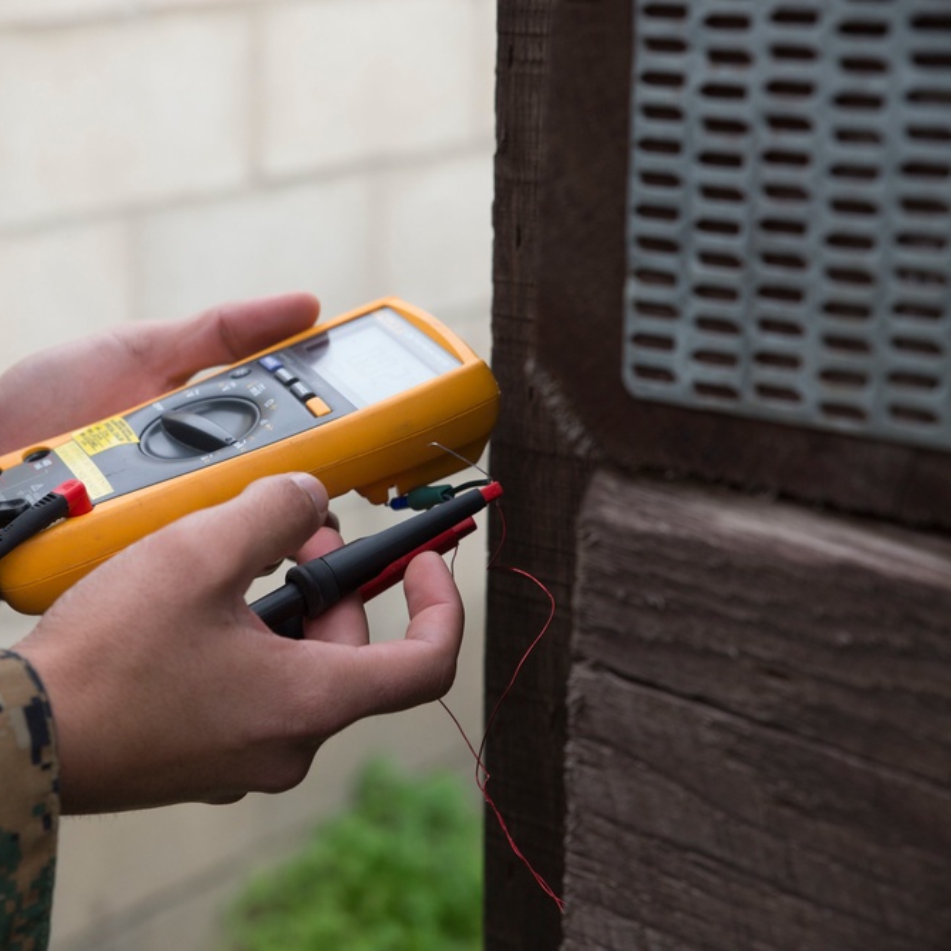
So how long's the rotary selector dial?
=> roughly 4.3 cm
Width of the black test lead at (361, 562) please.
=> roughly 1.4 cm
